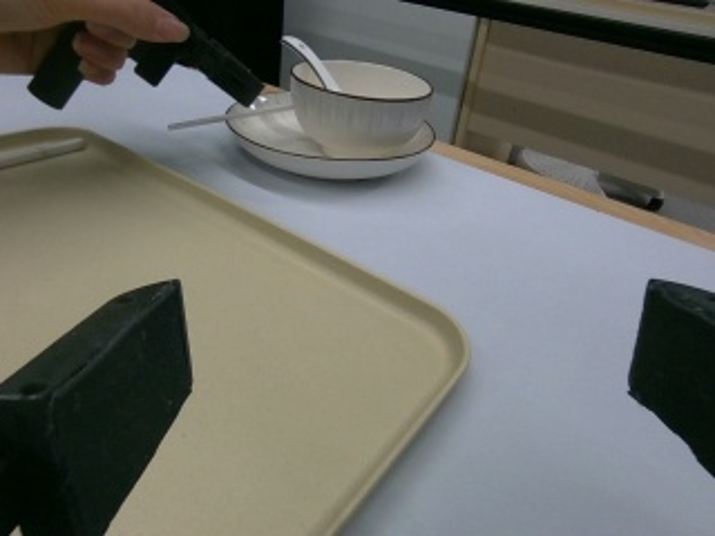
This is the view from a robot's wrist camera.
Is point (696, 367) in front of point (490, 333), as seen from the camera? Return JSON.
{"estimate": true}
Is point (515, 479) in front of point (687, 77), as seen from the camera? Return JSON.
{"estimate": true}
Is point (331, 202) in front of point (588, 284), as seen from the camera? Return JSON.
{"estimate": false}
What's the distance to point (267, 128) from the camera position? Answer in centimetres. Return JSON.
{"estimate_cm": 44.0}
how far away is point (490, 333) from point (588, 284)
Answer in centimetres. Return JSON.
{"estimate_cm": 9.4}
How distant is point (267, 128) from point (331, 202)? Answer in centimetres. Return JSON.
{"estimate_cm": 12.7}
